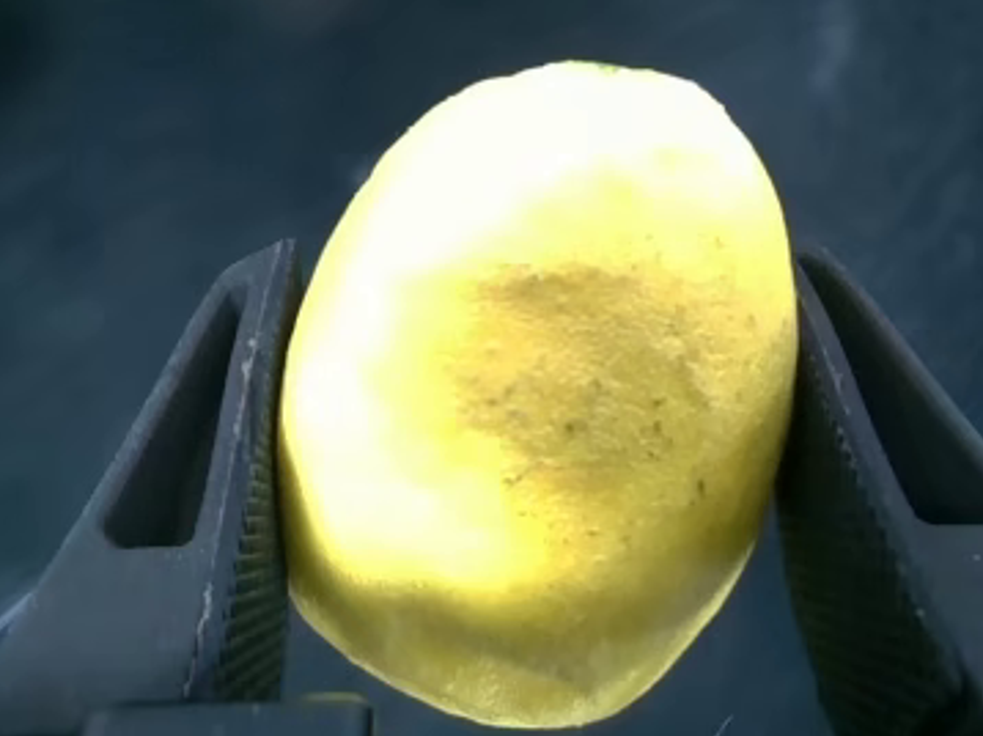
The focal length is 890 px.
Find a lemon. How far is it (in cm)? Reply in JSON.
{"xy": [545, 352], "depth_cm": 7.7}
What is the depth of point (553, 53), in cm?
21.0
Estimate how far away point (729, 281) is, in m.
0.081
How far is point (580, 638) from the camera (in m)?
0.078
